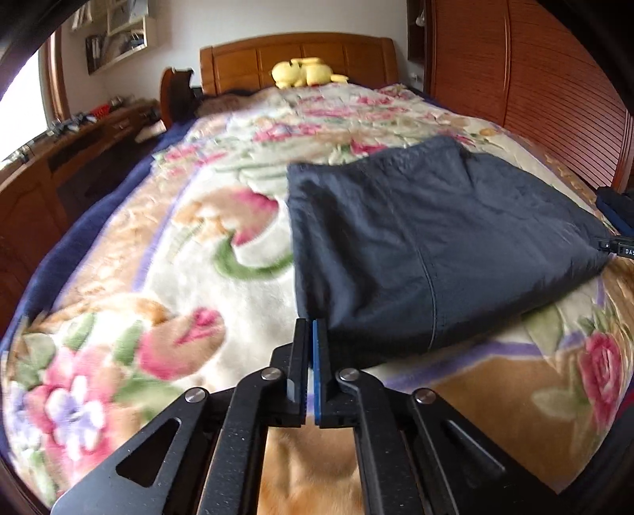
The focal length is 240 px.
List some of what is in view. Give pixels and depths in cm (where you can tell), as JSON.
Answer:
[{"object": "yellow plush toy", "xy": [305, 73], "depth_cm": 109.8}, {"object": "wooden headboard", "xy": [238, 60]}]

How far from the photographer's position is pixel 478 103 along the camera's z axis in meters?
0.832

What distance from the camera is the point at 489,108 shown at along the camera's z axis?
0.774 meters

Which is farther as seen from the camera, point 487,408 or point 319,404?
point 487,408

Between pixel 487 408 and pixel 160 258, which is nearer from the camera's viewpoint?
pixel 487 408

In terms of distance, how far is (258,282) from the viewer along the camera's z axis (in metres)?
0.213

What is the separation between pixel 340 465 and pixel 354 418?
0.230 feet

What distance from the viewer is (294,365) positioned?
8.4 centimetres

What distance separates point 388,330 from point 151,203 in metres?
0.420

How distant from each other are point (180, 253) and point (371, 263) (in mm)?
209

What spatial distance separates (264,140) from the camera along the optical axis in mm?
531

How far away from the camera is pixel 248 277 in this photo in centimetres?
21.8

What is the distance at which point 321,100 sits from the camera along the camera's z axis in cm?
98.1

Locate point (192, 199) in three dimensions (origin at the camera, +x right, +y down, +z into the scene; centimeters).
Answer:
(-18.7, -10.5, 34.2)

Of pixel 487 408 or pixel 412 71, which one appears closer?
pixel 487 408

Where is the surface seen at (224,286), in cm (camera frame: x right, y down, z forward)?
(-7.9, 1.8, 21.2)

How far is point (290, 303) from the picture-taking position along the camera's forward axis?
196 millimetres

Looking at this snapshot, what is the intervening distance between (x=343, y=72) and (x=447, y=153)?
5.121 feet
